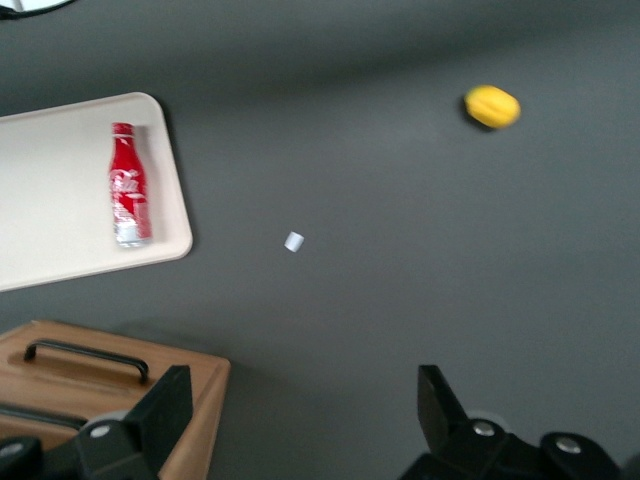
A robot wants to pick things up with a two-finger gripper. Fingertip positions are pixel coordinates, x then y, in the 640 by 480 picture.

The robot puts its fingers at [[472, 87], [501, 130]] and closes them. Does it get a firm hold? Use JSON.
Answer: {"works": true}

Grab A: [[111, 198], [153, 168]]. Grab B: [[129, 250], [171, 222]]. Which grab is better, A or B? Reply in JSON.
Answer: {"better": "A", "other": "slips"}

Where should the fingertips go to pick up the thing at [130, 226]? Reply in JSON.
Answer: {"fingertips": [[106, 186], [160, 188]]}

